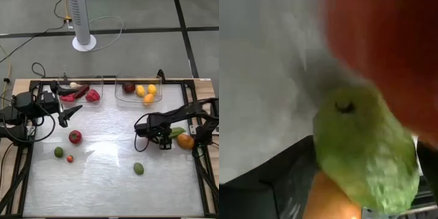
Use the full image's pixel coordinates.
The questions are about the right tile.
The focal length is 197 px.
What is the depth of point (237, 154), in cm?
14.8
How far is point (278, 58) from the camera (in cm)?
9.4
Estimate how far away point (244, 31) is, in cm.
8.2
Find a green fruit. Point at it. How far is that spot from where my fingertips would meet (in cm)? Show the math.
Where the fingertips would meet: pixel (368, 144), depth ≈ 10.9 cm
Green fruit: pixel (365, 154), depth ≈ 8.7 cm
Ahead = object depth − fingertip depth = 8.7 − 10.9 = -2.2 cm
Right of the fingertips ≈ -0.3 cm
Down from the fingertips ≈ 0.1 cm
Distance = √(ahead² + right² + down²) = √((-2.2)² + (-0.3)² + 0.1²) = 2.2 cm
